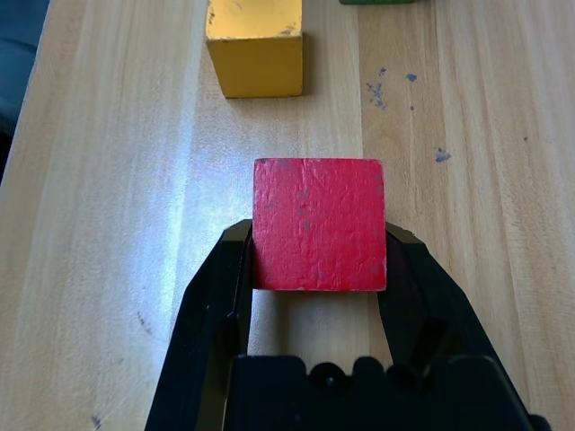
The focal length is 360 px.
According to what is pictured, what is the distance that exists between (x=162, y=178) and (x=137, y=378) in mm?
86

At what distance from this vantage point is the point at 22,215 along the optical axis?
0.538ft

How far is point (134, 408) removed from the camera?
5.31 inches

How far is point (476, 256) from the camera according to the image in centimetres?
14.5

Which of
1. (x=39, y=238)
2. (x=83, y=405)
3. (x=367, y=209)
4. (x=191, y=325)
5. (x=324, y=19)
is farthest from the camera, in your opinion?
(x=324, y=19)

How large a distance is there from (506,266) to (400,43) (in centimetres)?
11.8

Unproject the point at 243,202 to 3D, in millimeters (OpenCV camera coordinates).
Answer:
(-17, -6, 158)

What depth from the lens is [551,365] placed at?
0.426ft

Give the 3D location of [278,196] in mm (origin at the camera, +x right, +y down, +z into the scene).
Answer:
(-1, -6, 109)

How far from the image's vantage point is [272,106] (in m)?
0.172

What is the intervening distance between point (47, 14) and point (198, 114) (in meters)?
0.117

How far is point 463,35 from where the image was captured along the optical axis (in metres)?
0.177

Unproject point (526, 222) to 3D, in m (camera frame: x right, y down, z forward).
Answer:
(0.103, 0.003, 0.147)

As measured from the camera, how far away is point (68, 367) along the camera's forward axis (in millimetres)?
141

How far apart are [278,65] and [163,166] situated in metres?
0.070

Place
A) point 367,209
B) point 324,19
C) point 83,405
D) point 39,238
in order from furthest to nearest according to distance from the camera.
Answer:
1. point 324,19
2. point 39,238
3. point 83,405
4. point 367,209

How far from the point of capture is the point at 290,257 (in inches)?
4.13

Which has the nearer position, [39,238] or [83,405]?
[83,405]

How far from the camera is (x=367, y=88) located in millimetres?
172

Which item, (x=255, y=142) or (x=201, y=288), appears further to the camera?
(x=255, y=142)

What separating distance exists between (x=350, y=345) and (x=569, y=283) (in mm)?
90

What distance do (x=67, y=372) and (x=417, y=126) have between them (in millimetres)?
184

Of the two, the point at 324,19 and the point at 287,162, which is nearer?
the point at 287,162
